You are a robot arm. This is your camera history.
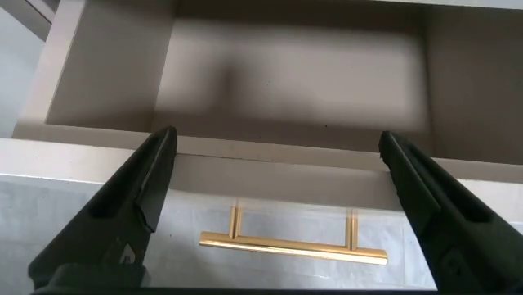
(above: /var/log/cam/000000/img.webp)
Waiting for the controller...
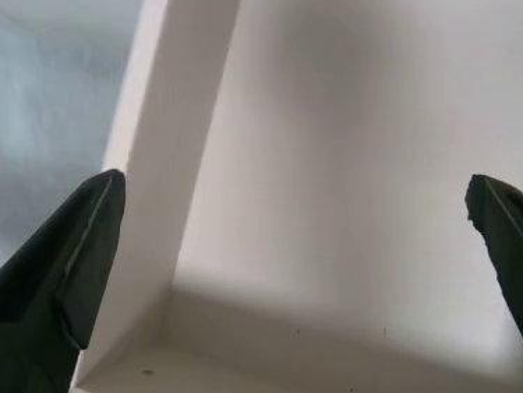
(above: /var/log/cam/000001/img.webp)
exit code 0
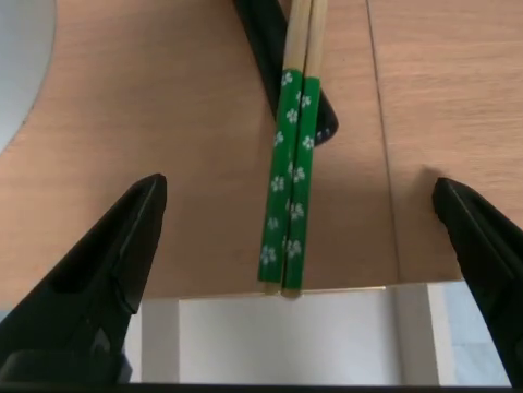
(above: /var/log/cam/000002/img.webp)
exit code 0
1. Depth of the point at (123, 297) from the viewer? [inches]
3.7 inches
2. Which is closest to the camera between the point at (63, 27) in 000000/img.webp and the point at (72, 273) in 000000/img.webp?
the point at (72, 273) in 000000/img.webp
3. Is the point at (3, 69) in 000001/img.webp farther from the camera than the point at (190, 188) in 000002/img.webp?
yes
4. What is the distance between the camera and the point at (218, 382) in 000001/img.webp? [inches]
14.8 inches
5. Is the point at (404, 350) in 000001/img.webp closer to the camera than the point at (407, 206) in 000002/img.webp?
no
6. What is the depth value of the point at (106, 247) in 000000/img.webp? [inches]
2.8 inches
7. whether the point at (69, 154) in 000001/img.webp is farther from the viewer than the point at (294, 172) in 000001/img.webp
yes
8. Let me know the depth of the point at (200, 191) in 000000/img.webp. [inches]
5.7 inches
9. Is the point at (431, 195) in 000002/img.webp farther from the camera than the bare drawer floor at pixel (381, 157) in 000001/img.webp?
no
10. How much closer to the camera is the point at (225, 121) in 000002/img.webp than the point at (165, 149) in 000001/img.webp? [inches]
8.9 inches
